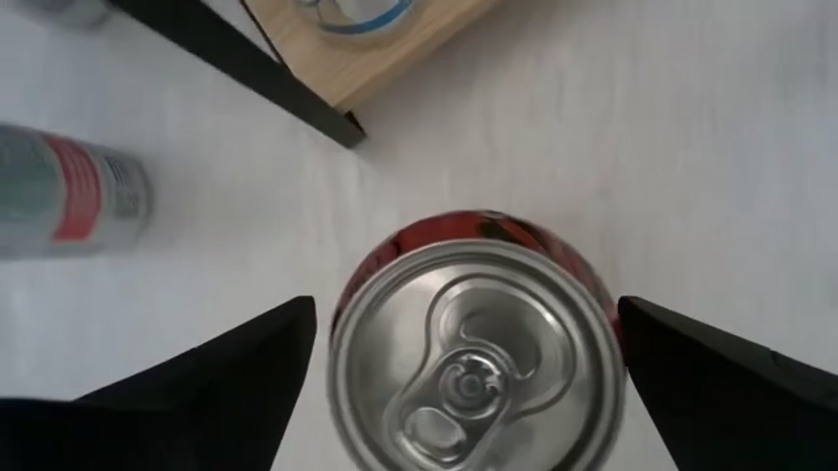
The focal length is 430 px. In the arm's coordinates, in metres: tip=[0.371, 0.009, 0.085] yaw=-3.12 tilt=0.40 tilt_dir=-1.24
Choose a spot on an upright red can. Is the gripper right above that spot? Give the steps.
Upright red can: pixel (478, 352)
Where the gripper would land: (461, 313)
Offset right in the image ≈ 0.004 m
Offset up in the image ≈ -0.004 m
Image right, in the arm's axes = (cos(yaw), sin(yaw)) = (cos(-3.12), sin(-3.12)) = (-1.000, -0.022)
Image up, in the arm's axes = (-sin(yaw), cos(yaw)) = (0.022, -1.000)
Move = offset right * image right + offset up * image up = 0.004 * (-1.000, -0.022) + (-0.004) * (0.022, -1.000) = (-0.004, 0.004) m
New position = tip + move = (0.371, 0.009) + (-0.004, 0.004) = (0.367, 0.013) m
Distance to move = sqrt((-0.004)^2 + 0.004^2) = 0.006 m
Lined up (within 0.02 m)? 0.006 < 0.02, so yes
